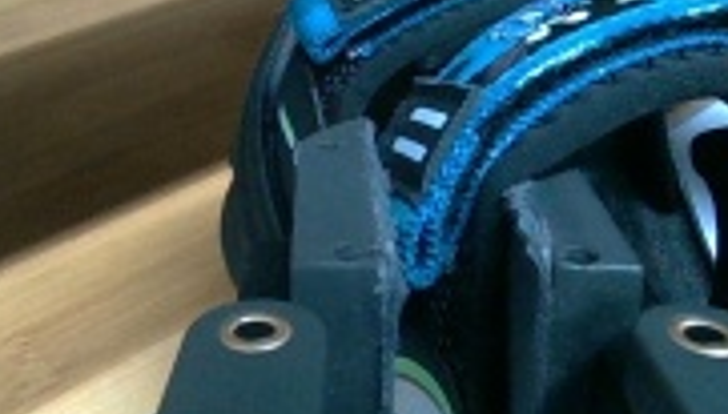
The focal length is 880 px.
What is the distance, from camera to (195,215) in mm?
251

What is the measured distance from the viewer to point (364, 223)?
7.7 centimetres

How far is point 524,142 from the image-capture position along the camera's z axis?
0.085 m

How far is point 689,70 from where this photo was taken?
87 millimetres

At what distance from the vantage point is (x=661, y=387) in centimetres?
6.5

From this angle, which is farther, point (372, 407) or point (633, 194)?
point (633, 194)

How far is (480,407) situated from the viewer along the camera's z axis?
0.283 ft

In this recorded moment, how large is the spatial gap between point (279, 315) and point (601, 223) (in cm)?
3.0

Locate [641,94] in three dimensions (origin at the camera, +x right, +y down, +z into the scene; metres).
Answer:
(0.027, -0.011, 0.086)

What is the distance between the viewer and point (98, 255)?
238mm

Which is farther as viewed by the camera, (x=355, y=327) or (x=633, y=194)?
(x=633, y=194)

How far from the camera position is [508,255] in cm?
8.4

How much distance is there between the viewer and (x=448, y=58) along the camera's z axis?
0.385ft

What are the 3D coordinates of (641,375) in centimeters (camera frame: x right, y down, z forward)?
(2.1, 1.3, 6.8)

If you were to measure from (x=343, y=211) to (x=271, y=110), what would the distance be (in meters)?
0.050

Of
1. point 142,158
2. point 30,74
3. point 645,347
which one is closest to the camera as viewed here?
point 645,347

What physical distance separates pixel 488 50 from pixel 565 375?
1.37 inches

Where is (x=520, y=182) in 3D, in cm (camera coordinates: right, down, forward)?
(1.5, -0.2, 8.6)

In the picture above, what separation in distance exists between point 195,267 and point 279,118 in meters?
0.121

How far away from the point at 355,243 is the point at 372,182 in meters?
0.011

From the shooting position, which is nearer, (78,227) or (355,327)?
(355,327)

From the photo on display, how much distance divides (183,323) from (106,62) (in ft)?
0.391

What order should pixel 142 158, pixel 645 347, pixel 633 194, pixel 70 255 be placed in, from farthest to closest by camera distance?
pixel 142 158, pixel 70 255, pixel 633 194, pixel 645 347
